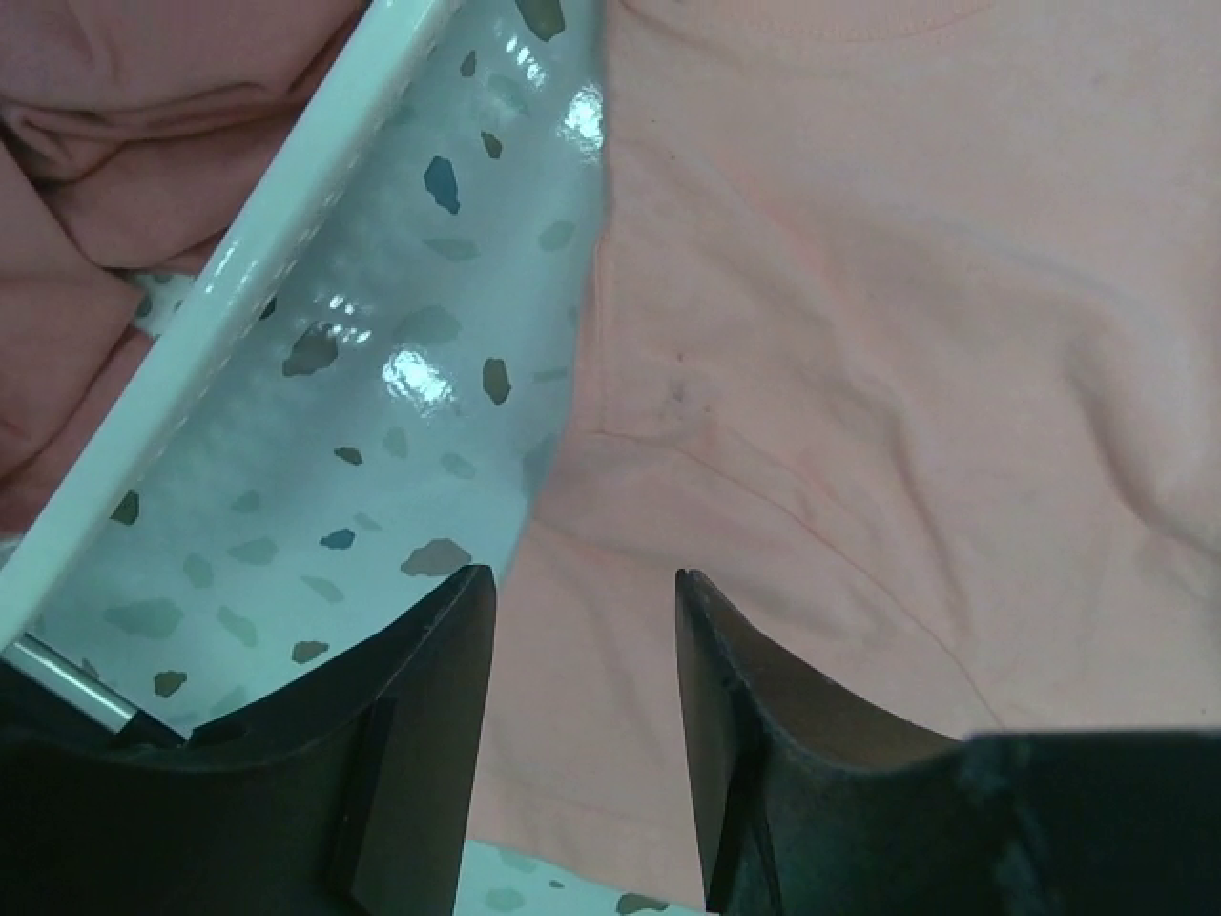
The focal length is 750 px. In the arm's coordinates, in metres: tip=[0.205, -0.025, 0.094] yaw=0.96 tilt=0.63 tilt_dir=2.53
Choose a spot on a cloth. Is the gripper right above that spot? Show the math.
Cloth: pixel (901, 361)
Spot straight below the gripper: (590, 484)
Offset right in the picture ≈ 0.095 m
Offset up in the picture ≈ 0.039 m
Picture right, in the arm's axes = (cos(yaw), sin(yaw)) = (cos(0.96), sin(0.96)) = (0.574, 0.819)
Picture up, in the arm's axes = (-sin(yaw), cos(yaw)) = (-0.819, 0.574)
Move = offset right * picture right + offset up * picture up = 0.095 * (0.574, 0.819) + 0.039 * (-0.819, 0.574) = (0.023, 0.100) m
New position = tip + move = (0.205, -0.025) + (0.023, 0.100) = (0.228, 0.075) m
Distance to move = sqrt(0.023^2 + 0.100^2) = 0.103 m
Lined up (within 0.02 m)? 0.103 >= 0.02, so no
